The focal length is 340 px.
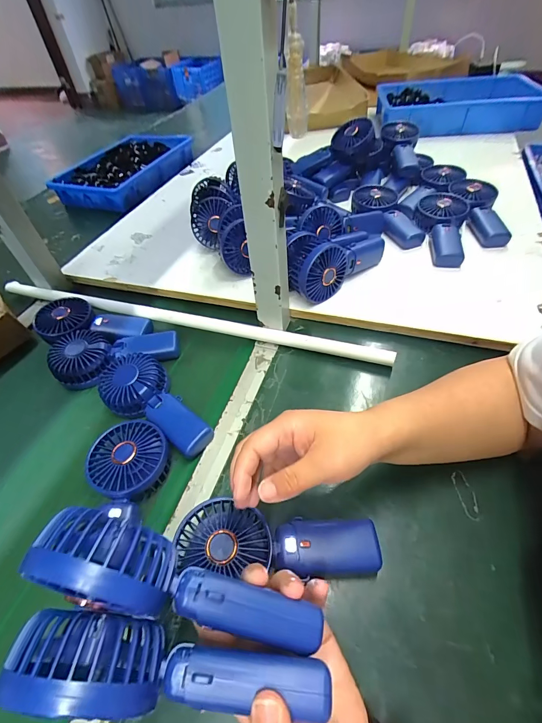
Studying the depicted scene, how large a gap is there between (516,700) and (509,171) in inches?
42.14

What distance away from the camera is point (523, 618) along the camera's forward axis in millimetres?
287

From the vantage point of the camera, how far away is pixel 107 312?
0.57m

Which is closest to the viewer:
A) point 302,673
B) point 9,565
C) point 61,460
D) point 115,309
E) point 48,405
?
point 302,673

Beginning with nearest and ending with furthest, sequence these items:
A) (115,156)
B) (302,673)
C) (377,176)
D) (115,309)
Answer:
(302,673)
(115,309)
(377,176)
(115,156)

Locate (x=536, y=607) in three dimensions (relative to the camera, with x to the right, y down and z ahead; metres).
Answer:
(0.225, 0.208, 0.289)

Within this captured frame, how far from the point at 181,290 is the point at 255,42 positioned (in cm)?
35.9

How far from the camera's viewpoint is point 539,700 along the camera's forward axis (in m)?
0.26

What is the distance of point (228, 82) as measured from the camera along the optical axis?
0.37 metres

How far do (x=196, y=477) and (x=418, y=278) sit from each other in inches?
18.95

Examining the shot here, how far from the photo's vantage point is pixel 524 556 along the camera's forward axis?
313mm

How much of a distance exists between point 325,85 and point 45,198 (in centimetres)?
113.3

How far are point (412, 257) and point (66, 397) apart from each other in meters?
0.60

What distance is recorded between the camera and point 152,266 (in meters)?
0.63

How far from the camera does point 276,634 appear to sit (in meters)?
0.20

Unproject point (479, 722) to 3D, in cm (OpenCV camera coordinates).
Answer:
(15.5, 26.8, 25.3)

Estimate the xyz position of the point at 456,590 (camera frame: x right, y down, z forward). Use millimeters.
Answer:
(165, 205, 305)

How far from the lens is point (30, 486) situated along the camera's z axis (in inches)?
15.80

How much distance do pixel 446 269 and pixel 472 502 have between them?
1.238 feet

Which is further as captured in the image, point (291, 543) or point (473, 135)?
point (473, 135)

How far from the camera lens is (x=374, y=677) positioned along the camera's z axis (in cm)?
27.3

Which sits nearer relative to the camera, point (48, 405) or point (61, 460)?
point (61, 460)

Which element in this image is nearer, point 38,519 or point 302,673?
point 302,673
